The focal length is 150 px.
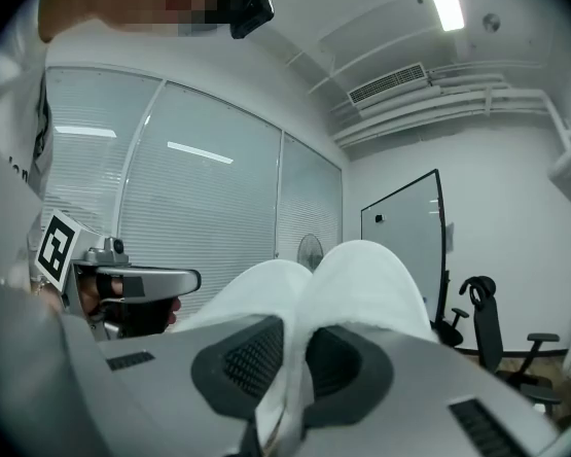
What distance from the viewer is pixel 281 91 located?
1321 mm

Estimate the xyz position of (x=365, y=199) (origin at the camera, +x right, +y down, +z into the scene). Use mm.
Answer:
(1097, -412, 1956)

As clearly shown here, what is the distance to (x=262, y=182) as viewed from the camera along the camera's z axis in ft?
3.955

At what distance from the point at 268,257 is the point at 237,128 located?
1.043 m

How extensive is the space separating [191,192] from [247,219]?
0.414m

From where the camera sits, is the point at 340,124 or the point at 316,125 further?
the point at 340,124

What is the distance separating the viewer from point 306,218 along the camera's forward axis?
1.500 m

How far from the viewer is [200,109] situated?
0.883 metres

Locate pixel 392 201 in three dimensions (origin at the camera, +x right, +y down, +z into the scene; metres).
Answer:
(0.867, -0.230, 1.094)

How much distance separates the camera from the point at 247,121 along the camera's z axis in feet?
3.679

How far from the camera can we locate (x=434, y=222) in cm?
65.0

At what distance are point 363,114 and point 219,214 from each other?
1.887m

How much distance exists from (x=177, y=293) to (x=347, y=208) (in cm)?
214.5

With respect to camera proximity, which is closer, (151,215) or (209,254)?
(151,215)

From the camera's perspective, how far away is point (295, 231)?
140.7cm

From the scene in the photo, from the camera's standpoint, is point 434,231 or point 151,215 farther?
point 151,215

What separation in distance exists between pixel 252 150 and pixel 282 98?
770mm

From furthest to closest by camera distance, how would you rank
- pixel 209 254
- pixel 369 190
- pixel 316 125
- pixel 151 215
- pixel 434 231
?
pixel 369 190 → pixel 316 125 → pixel 209 254 → pixel 151 215 → pixel 434 231

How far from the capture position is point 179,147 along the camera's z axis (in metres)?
0.825

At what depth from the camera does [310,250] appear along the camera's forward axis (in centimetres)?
151.8

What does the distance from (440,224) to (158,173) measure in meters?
1.603

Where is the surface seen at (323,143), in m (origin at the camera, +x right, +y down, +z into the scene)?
(0.453, -1.043, 1.734)

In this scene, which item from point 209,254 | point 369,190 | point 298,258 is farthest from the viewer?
point 369,190
